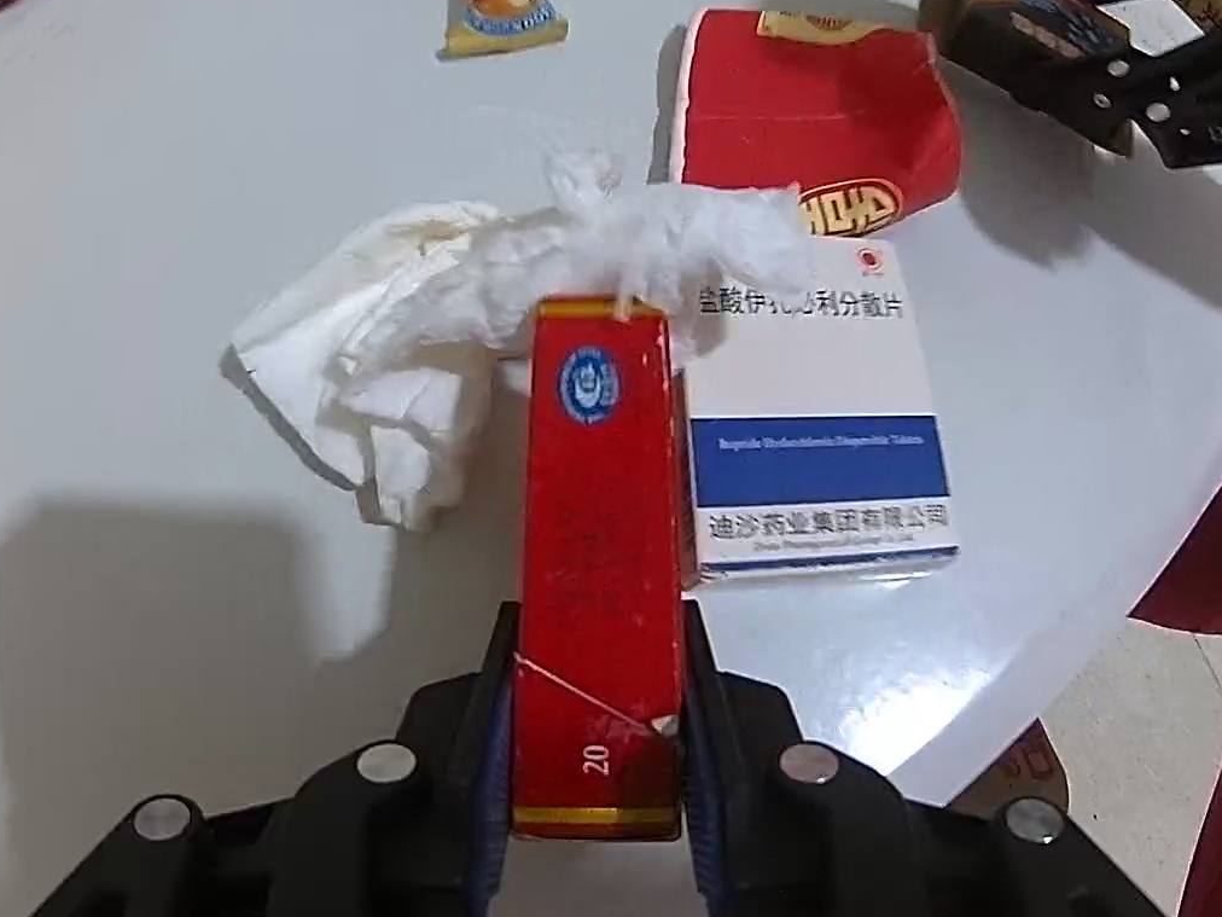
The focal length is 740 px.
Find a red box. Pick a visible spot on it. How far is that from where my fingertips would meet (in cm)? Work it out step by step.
Where the fingertips would meet: pixel (596, 629), depth ≈ 13.1 cm
Red box: pixel (600, 636), depth ≈ 10.0 cm
Forward = object depth - fingertip depth = 10.0 - 13.1 = -3.1 cm
Right of the fingertips ≈ 0.1 cm
Down from the fingertips ≈ -0.7 cm
Total distance = sqrt(forward^2 + right^2 + down^2) = sqrt((-3.1)^2 + 0.1^2 + (-0.7)^2) = 3.2 cm
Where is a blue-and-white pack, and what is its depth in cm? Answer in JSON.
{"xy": [815, 428], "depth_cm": 15.7}
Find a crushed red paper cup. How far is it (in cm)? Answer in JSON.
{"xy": [842, 111], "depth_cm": 18.8}
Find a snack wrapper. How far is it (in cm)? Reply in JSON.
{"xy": [506, 13], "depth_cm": 20.7}
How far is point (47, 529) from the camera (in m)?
0.159
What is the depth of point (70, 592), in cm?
15.4
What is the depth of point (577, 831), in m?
0.086
